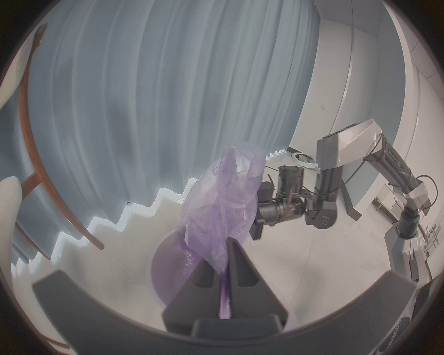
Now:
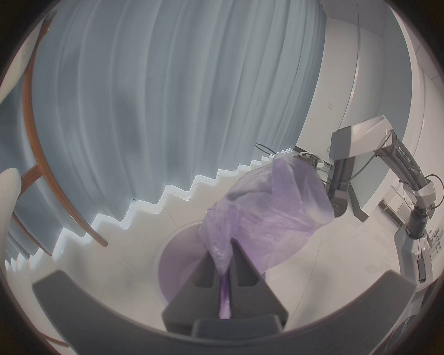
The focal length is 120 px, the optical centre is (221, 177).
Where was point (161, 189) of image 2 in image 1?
[154, 192]
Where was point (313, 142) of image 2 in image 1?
[306, 142]
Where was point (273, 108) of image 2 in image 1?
[265, 110]
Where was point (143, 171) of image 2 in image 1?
[136, 175]
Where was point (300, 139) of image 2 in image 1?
[293, 139]
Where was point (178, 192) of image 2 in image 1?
[171, 195]
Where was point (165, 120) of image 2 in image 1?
[157, 125]
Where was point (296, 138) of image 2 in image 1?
[290, 138]
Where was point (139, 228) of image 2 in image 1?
[134, 230]
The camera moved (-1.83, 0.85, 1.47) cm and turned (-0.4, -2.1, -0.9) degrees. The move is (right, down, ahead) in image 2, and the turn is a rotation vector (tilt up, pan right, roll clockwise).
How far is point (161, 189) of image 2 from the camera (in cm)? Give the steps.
In image 1: (154, 192)
Lens distortion: too large to triangulate
Estimated depth ≈ 55.9 cm
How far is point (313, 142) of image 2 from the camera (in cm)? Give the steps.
In image 1: (306, 142)
Lens distortion: too large to triangulate
Estimated depth ≈ 167.0 cm
